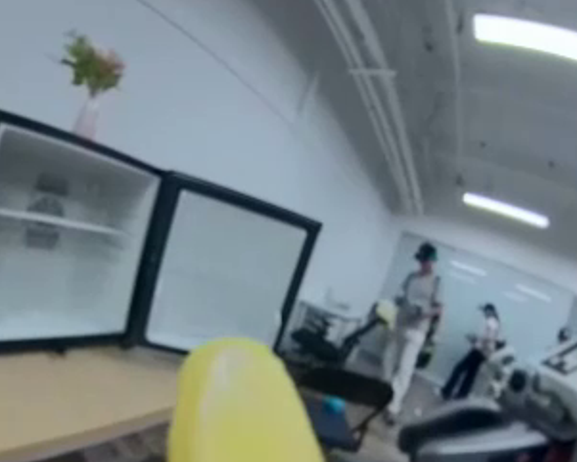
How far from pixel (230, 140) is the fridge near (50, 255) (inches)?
The distance is about 56.8 inches.

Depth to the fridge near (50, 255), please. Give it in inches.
Roughly 24.8 inches.

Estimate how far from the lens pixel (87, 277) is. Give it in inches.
Roughly 28.7 inches from the viewpoint.

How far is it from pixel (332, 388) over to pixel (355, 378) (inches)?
Looks like 4.2 inches.

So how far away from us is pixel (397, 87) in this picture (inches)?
Its depth is about 121.4 inches.

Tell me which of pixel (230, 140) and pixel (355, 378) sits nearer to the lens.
Going with pixel (355, 378).

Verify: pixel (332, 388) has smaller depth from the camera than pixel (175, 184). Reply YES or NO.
NO

